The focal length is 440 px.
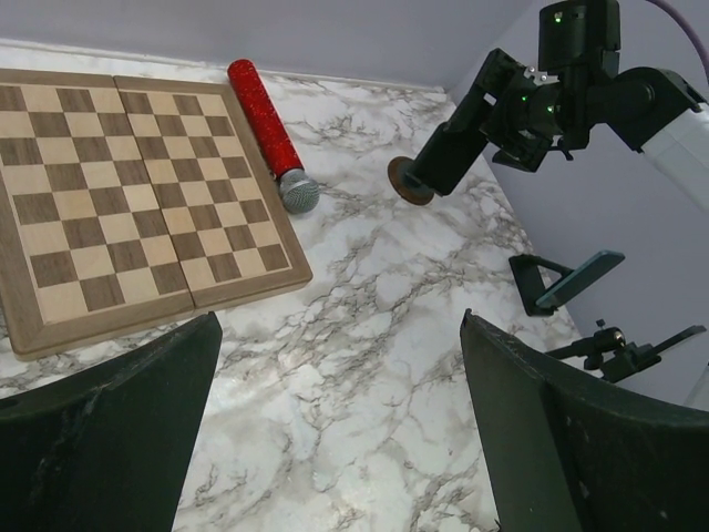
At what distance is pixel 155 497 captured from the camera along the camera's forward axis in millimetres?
103

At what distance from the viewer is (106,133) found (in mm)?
452

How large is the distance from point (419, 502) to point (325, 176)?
44.0 centimetres

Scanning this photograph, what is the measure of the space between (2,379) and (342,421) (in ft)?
1.03

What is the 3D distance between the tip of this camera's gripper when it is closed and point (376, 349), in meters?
0.41

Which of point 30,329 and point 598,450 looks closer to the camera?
point 598,450

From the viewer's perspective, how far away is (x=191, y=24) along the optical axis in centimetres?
54.7

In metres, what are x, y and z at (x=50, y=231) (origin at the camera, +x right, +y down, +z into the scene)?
(-0.276, -0.036, 0.385)

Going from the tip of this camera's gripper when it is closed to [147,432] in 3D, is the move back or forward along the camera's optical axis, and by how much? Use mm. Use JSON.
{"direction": "back", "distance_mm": 50}

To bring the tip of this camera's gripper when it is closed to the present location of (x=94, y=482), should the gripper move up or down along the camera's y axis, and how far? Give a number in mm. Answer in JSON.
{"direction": "down", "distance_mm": 20}

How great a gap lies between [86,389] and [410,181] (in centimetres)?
66.0

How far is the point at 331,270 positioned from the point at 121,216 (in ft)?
0.82

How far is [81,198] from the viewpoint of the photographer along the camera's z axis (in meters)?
0.41

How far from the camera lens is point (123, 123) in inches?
18.37

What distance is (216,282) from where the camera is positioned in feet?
1.47

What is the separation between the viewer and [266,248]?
496 millimetres

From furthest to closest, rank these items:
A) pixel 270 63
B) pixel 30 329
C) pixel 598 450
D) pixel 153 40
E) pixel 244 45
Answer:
pixel 270 63 > pixel 244 45 > pixel 153 40 > pixel 30 329 > pixel 598 450

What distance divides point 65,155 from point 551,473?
1.611 ft

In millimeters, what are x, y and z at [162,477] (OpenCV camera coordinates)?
(-48, 51, 107)

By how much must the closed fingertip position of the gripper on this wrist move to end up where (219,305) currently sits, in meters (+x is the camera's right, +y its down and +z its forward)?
(-0.136, 0.016, 0.300)

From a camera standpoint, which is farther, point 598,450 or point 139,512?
point 139,512

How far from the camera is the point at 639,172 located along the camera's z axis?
72.0 cm

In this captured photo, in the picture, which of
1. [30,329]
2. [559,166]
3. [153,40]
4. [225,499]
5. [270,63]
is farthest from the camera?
[559,166]

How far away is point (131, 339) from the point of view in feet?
1.33

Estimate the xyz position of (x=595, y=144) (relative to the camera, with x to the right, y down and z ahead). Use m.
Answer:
(0.421, -0.224, 0.761)

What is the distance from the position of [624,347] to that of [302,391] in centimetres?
37.3

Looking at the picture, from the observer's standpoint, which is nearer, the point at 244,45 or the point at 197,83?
the point at 197,83
